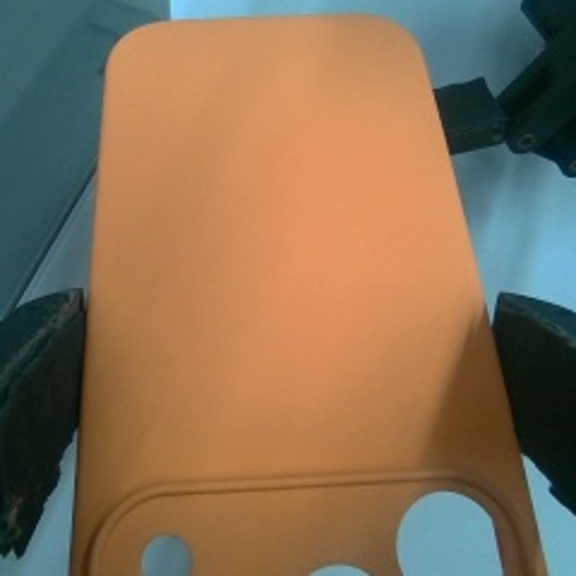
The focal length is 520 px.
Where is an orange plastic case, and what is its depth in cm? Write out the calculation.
Position in the image: (296, 402)
Opposite edges: (90, 296), (481, 296)
Size in the image = 481 - 90 = 391 px
Physical size ≈ 6.5 cm
Depth = focal length × physical size / size in the image = 520 × 6.5 / 391 = 8.6 cm
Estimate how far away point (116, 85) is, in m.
0.105
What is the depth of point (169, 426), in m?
0.078
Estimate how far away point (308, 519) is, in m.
0.072
